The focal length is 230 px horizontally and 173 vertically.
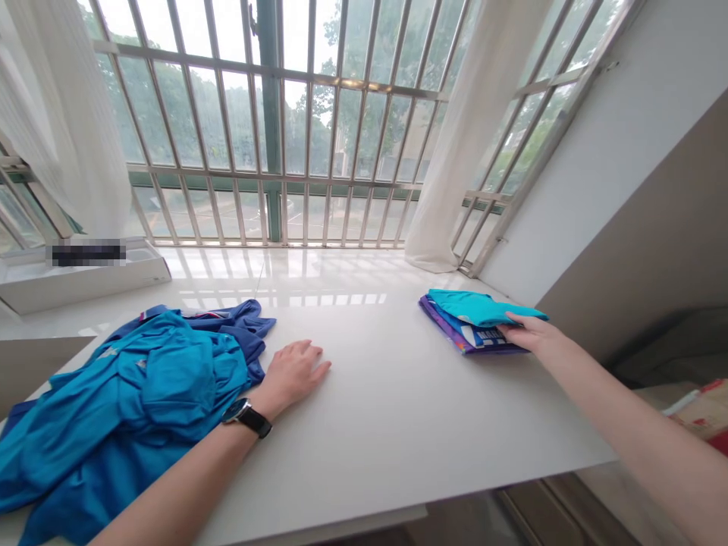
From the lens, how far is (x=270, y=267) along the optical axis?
1.278 meters

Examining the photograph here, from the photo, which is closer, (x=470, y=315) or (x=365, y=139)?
(x=470, y=315)

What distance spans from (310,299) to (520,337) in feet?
3.964

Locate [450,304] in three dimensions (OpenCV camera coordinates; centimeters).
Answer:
(20.5, 10.2, 59.5)

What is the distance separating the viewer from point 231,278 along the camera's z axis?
1.292m

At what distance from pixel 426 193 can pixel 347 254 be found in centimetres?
52.8

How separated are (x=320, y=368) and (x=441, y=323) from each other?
0.319 metres

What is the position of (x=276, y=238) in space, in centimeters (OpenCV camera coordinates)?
(-46.2, -24.0, 118.3)

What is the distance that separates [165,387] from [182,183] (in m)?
1.018

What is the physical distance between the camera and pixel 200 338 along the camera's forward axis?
0.395m

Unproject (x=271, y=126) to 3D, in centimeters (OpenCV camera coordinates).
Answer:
(-36.2, -75.1, 87.2)

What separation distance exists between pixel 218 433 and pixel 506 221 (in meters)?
1.087

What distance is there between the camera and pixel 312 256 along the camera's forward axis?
4.082 ft

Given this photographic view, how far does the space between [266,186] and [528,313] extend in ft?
3.690

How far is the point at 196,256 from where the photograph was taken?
112.3 centimetres

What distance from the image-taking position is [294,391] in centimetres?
34.3

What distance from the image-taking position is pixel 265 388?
33.6cm

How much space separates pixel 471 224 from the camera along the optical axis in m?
1.102

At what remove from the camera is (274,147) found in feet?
2.978
